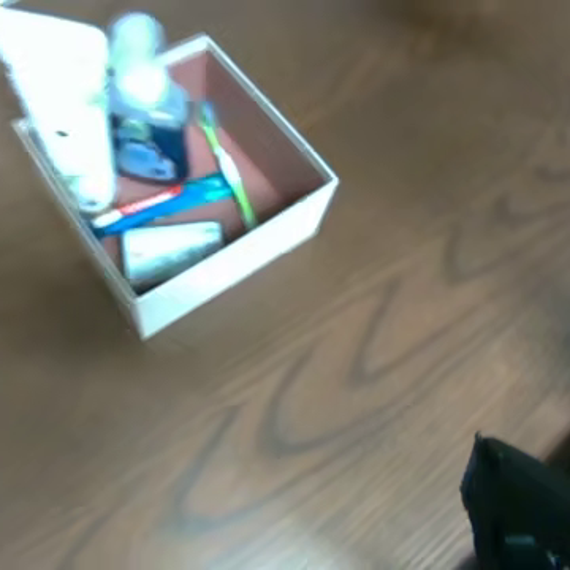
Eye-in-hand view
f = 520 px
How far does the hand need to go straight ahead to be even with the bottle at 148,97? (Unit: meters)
0.352 m
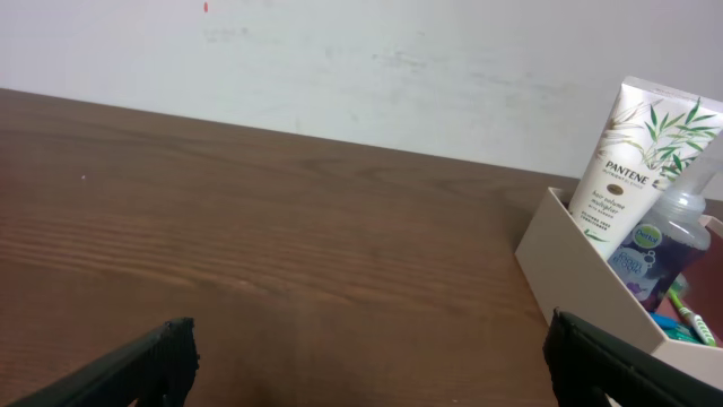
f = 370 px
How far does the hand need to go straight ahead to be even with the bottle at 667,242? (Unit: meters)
0.213 m
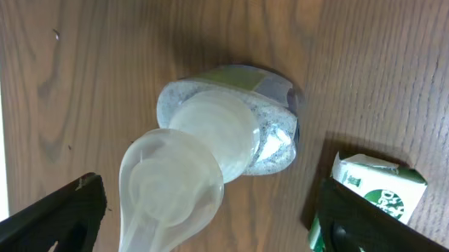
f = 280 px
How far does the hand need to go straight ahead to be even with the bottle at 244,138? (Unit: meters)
0.027 m
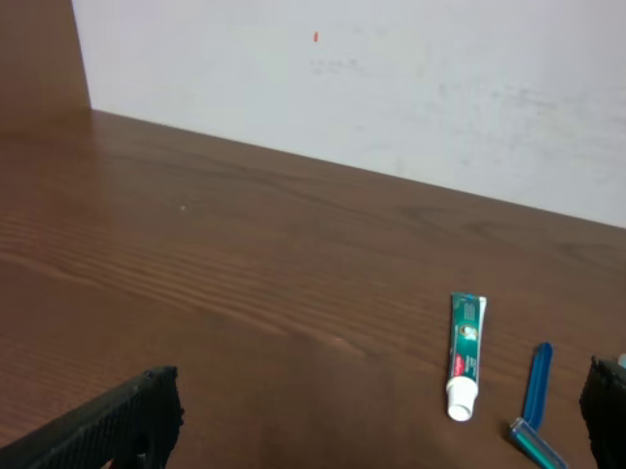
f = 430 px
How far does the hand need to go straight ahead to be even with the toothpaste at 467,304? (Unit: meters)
0.237 m
